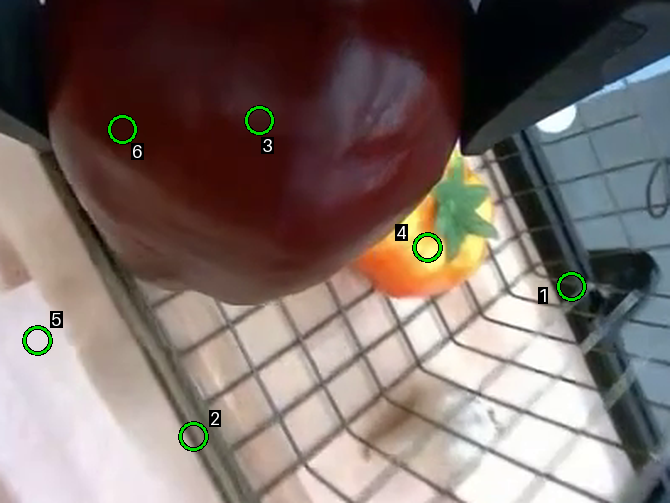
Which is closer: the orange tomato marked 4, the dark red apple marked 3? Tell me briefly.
That would be the dark red apple.
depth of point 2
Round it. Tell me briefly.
The depth is 25 centimeters.
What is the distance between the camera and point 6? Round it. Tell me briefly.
The depth is 8 centimeters.
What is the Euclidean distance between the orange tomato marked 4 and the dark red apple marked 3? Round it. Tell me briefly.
roughly 18 centimeters
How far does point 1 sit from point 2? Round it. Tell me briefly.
It comes to 27 centimeters.
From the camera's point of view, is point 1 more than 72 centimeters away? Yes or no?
No
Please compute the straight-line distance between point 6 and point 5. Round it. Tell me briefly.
They're about 17 centimeters apart.
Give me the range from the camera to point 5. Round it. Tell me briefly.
Looks like 22 centimeters.
